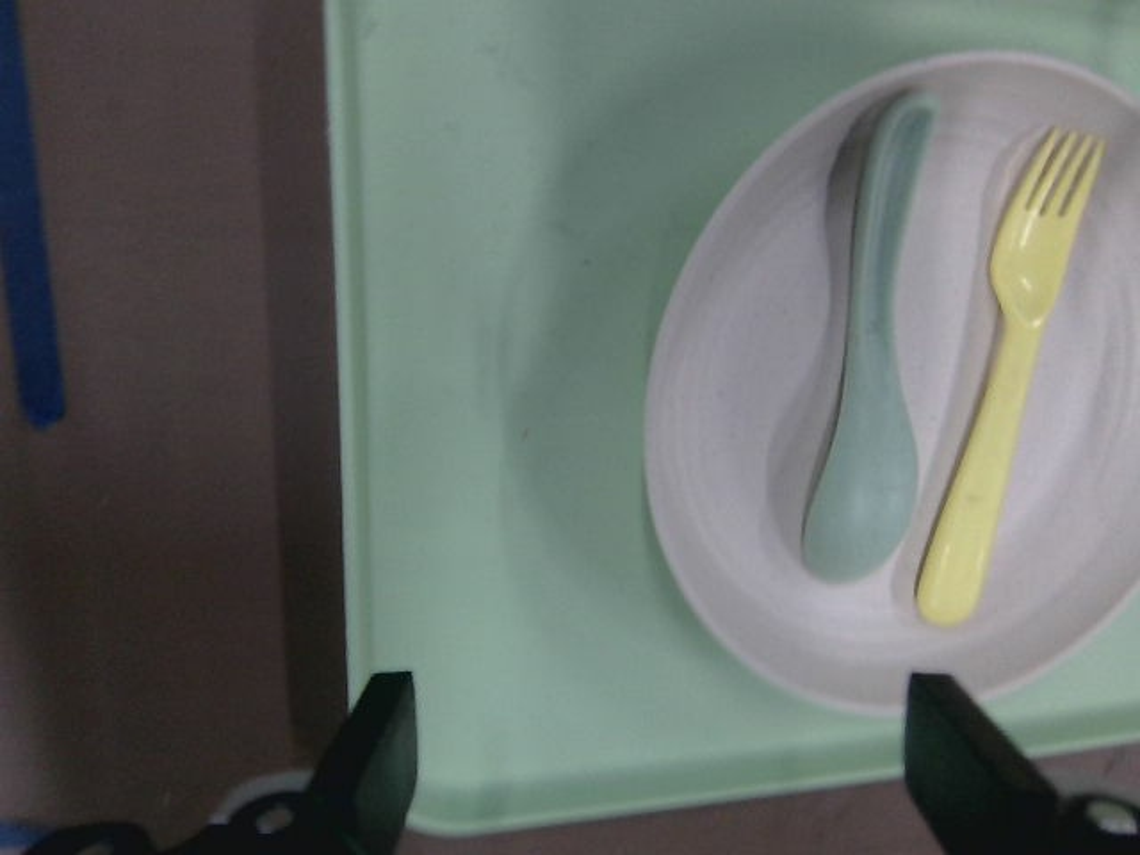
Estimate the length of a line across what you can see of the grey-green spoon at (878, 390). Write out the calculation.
Actual size ≈ 14.6 cm
Edge pixels: (849, 579), (926, 95)
Apparent size = √((926 − 849)² + (579 − 95)²) = 490 px
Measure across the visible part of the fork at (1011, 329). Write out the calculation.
Actual size ≈ 15.7 cm
Edge pixels: (930, 622), (1067, 130)
Apparent size = √((1067 − 930)² + (622 − 130)²) = 511 px
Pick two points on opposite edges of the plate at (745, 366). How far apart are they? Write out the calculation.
Actual size ≈ 19.7 cm
Edge pixels: (893, 70), (893, 711)
Apparent size = 711 − 70 = 641 px
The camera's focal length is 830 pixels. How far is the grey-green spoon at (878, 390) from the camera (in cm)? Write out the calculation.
Distance from the camera = focal length × actual size ÷ apparent size = 830 × 14.6 ÷ 490 = 24.7 cm
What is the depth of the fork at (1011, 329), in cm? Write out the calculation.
Distance from the camera = focal length × actual size ÷ apparent size = 830 × 15.7 ÷ 511 = 25.5 cm
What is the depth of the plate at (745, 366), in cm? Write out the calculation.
Distance from the camera = focal length × actual size ÷ apparent size = 830 × 19.7 ÷ 641 = 25.5 cm
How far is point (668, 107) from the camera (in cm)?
22.0
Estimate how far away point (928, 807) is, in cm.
13.0
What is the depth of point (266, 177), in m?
0.198
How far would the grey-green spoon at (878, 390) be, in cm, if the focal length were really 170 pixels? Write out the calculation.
Distance from the camera = focal length × actual size ÷ apparent size = 170 × 14.6 ÷ 490 = 5.1 cm
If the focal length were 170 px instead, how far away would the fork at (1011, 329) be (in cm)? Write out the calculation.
Distance from the camera = focal length × actual size ÷ apparent size = 170 × 15.7 ÷ 511 = 5.2 cm
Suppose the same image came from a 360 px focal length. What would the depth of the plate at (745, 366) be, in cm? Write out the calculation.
Distance from the camera = focal length × actual size ÷ apparent size = 360 × 19.7 ÷ 641 = 11.1 cm
